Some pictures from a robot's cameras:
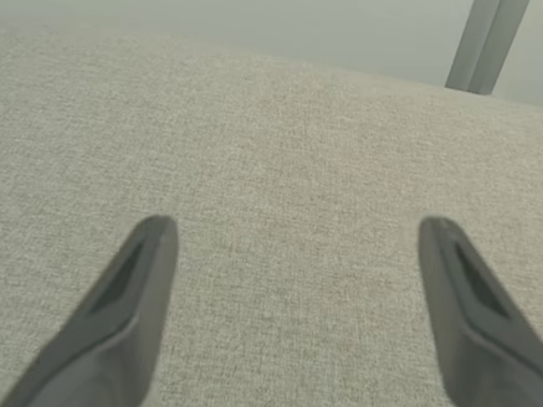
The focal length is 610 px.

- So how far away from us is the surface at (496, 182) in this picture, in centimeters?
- From where the picture was taken, the surface at (496, 182) is about 34.4 centimetres away.
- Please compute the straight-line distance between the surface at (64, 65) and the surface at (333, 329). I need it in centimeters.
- From the surface at (64, 65) to the surface at (333, 329) it is 25.2 centimetres.
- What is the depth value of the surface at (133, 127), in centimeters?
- The distance between the lens and the surface at (133, 127) is 33.3 centimetres.
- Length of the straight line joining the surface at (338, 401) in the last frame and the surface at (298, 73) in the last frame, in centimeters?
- The direct distance between the surface at (338, 401) in the last frame and the surface at (298, 73) in the last frame works out to 26.6 centimetres.
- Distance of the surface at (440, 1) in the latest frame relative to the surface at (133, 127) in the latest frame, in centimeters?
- distance from the surface at (133, 127) in the latest frame to the surface at (440, 1) in the latest frame is roughly 48.2 centimetres
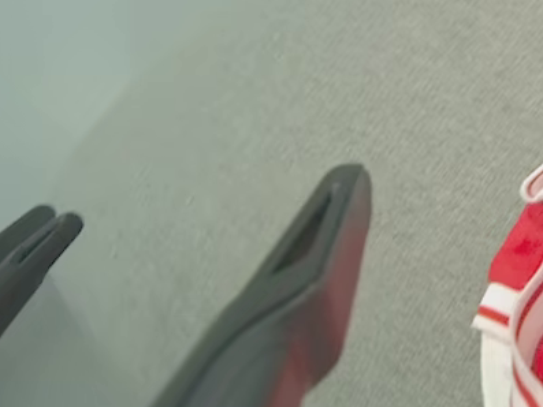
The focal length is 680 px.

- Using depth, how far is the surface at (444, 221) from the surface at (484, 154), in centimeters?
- Measured point to point, the surface at (444, 221) and the surface at (484, 154) are 3.9 centimetres apart.
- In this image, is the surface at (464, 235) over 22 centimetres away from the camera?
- yep
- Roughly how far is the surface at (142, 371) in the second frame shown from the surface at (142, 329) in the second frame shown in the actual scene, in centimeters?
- The direct distance between the surface at (142, 371) in the second frame shown and the surface at (142, 329) in the second frame shown works out to 2.6 centimetres.
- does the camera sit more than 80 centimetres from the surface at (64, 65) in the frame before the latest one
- nope
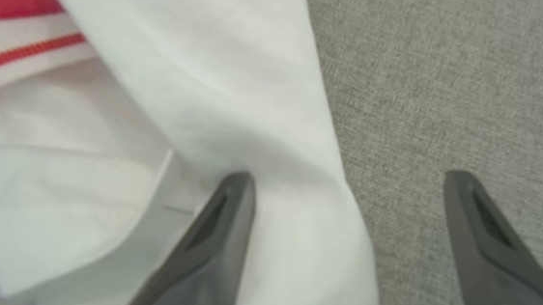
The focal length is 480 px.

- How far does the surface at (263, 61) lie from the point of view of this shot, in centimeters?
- From the look of it, the surface at (263, 61) is 10.8 centimetres from the camera.
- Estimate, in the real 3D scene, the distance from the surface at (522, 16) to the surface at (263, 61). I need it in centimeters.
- Taking depth into account, the surface at (522, 16) and the surface at (263, 61) are 10.0 centimetres apart.
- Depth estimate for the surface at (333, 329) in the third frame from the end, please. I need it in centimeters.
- The surface at (333, 329) in the third frame from the end appears at a camera distance of 24.0 centimetres.
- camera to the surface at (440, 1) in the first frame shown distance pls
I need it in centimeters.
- The surface at (440, 1) in the first frame shown is at a depth of 68.8 centimetres.
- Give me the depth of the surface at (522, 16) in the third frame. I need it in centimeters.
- The surface at (522, 16) in the third frame has a depth from the camera of 15.1 centimetres.
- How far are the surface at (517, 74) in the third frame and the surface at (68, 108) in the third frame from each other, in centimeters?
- The surface at (517, 74) in the third frame and the surface at (68, 108) in the third frame sit about 12.5 centimetres from each other.
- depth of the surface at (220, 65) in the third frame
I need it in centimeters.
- Relative to the camera, the surface at (220, 65) in the third frame sits at a depth of 10.7 centimetres.
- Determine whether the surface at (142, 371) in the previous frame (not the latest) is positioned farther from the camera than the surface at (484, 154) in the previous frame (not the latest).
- yep
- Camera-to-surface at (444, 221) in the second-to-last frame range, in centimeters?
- From the lens, the surface at (444, 221) in the second-to-last frame is about 31.7 centimetres away.
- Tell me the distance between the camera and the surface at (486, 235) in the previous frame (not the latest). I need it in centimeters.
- The distance from the camera to the surface at (486, 235) in the previous frame (not the latest) is 29.2 centimetres.
